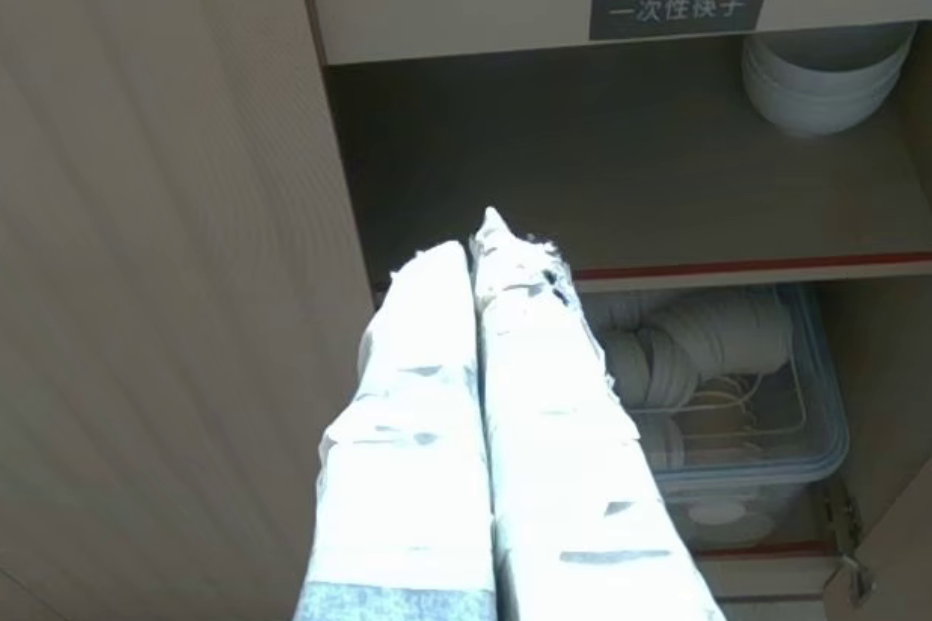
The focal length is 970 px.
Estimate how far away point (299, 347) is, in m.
0.565
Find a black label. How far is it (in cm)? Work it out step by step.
Position in the image: (679, 8)
Edge pixels: (590, 14), (764, 0)
Size in the image = sqrt((764 - 590)^2 + (14 - 0)^2) = 175 px
Actual size: about 6.7 cm
Distance = focal length * actual size / size in the image = 970 * 6.7 / 175 = 37.1 cm
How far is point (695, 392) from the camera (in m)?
0.896
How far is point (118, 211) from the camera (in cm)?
46.3
